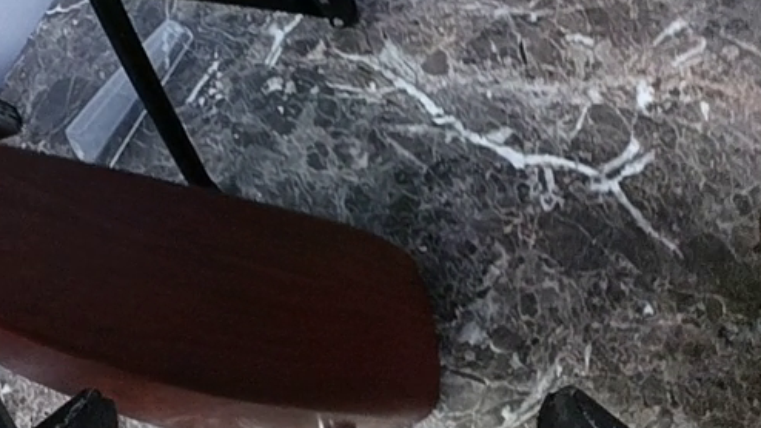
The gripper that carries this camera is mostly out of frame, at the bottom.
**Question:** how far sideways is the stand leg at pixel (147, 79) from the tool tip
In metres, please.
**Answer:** left: 0.088 m

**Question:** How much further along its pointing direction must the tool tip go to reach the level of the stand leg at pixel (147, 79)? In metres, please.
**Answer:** 0.175 m

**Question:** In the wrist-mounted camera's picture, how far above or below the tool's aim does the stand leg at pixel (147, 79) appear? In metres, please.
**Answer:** up: 0.016 m

